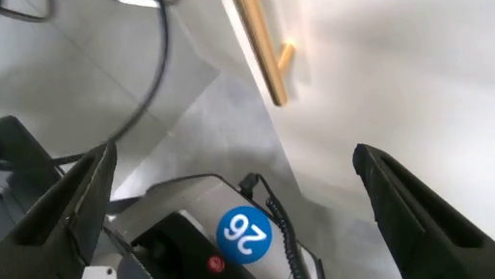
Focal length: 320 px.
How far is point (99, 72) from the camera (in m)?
0.689
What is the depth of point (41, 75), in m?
0.617
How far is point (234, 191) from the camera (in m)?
0.605
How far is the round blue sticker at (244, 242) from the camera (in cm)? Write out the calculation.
Actual span ~ 10.1 cm
Endpoints: (244, 207), (244, 264)
Span in pixels = 264 - 207 = 57 px
Depth = focal length * actual span / span in pixels = 320 * 10.1 / 57 = 56.7 cm
